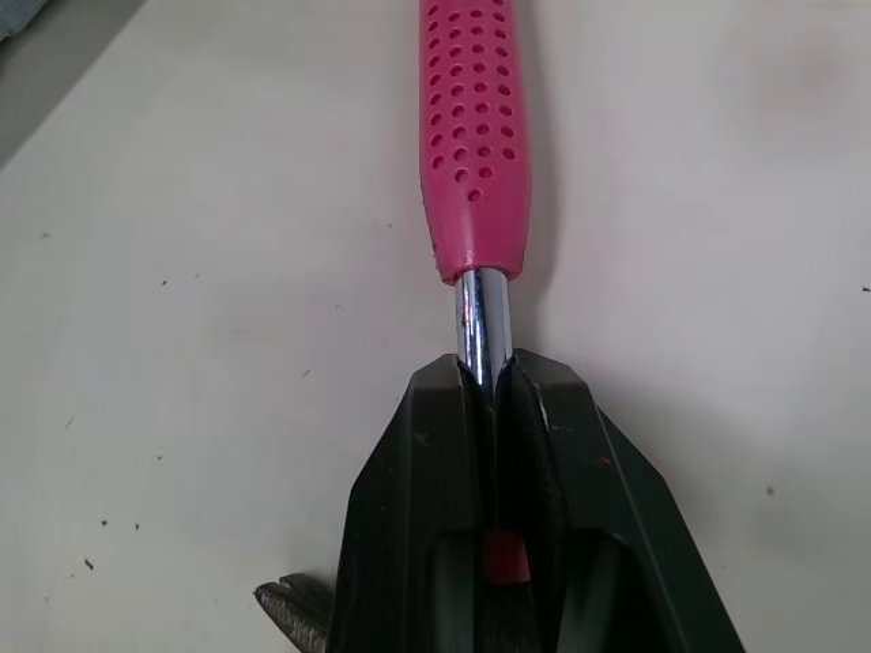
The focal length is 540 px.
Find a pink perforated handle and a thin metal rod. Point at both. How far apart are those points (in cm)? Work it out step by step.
Pink perforated handle: pixel (477, 184), depth ≈ 9.9 cm
Thin metal rod: pixel (482, 289), depth ≈ 9.5 cm
Offset in the image plane ≈ 2.0 cm
Depth offset = 9.9 - 9.5 = 0.4 cm
Total distance = √(offset in the image plane² + depth offset²) = √(2.0² + 0.4²) = 2.0 cm
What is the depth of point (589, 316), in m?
0.102
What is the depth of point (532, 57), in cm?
12.2
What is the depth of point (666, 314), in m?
0.101
